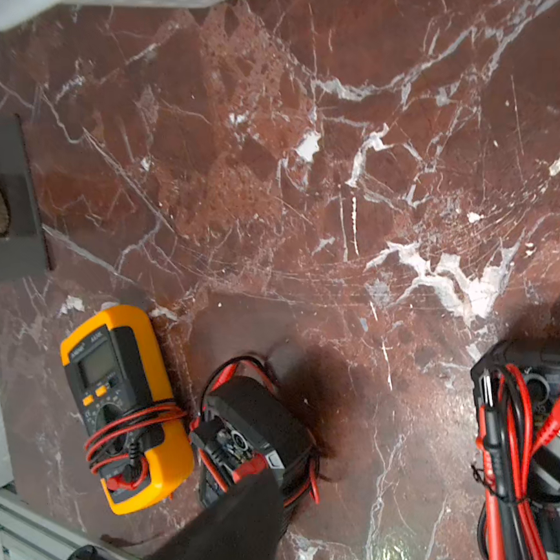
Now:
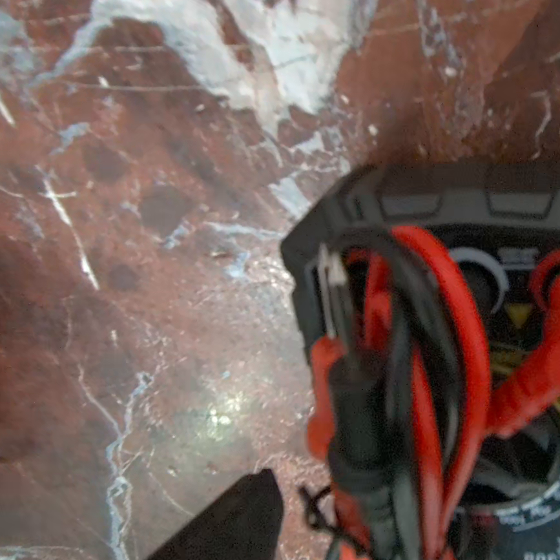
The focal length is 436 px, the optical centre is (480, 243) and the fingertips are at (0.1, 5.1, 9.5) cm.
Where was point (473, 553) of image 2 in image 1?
[550, 538]
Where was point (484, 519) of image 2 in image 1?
[552, 513]
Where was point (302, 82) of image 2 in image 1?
[481, 306]
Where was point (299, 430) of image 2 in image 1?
[469, 476]
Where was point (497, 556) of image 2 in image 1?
out of view
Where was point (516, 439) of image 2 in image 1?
out of view
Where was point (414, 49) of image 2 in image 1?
[522, 295]
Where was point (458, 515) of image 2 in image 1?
[541, 508]
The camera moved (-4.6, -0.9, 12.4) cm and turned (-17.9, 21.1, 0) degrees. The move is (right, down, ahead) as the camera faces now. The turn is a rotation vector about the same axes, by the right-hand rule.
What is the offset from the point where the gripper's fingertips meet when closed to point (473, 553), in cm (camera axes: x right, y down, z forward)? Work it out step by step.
In image 1: (550, 538)
Lens distortion: small
Corrected for the turn = (550, 538) rotated by (17.9, -21.1, 0) degrees = (388, 370)
Parallax in y = 370 - 553 = -183 px
Pixels from centre = 370 - 243 = 127 px
Depth = (focal length · move down - pixels from centre · move ahead) / parallax = (436 · (-0.9) - 127 · 12.4) / (-183) = (-392.4 - 1574.8) / (-183) = -1967.2 / (-183) = 10.7 cm
Right of the camera ≈ -0.2 cm
Down from the camera ≈ 7.1 cm
From the fingertips = (right, down, depth) - fingertips = (-0.2, 7.1, 10.7) - (0.1, 5.1, 9.5) = (-0.3, 2.0, 1.2) cm
Is that point where the fingertips would close? no
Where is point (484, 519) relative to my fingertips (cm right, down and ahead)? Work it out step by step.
In image 1: (552, 513)
Lens distortion: small, but non-square pixels can throw off triangulation
Depth ≈ 9.5 cm
Right of the camera ≈ 0.1 cm
Down from the camera ≈ 5.6 cm
From the fingertips = (right, down, depth) - fingertips = (0.1, 5.6, 9.5) - (0.1, 5.1, 9.5) = (0.0, 0.5, 0.0) cm
Is that point where the fingertips would close? yes
